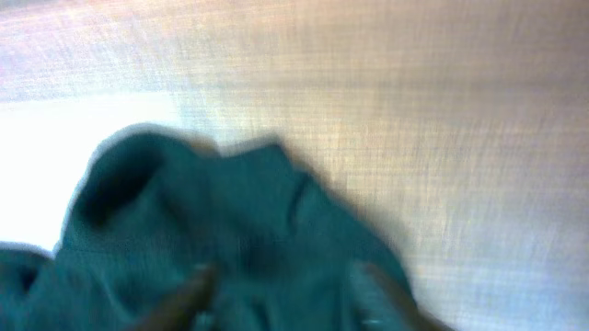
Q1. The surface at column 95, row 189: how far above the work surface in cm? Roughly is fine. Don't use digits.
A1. Two centimetres.

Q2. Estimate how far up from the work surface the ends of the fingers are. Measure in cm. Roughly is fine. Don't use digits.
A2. Eight centimetres.

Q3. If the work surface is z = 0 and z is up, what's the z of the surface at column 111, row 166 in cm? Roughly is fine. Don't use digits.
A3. Two centimetres.

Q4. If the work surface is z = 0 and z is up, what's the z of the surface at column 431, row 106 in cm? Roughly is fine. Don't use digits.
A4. Zero centimetres.

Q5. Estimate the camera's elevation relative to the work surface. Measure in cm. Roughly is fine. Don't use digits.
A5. Eighteen centimetres.

